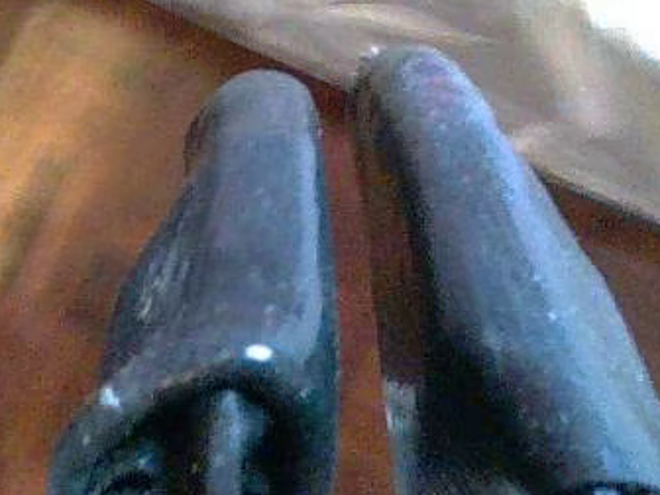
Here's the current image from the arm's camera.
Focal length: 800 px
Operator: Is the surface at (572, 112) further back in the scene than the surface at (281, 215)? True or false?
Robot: True.
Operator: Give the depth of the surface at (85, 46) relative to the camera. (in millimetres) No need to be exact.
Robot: 660
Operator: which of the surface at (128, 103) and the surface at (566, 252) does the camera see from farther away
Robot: surface at (128, 103)
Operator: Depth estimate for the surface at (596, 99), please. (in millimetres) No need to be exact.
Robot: 337
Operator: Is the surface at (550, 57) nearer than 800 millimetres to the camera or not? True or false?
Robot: True.
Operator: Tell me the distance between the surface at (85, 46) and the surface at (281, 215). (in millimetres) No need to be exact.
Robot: 652
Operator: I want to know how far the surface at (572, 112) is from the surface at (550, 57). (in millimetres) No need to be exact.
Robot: 41
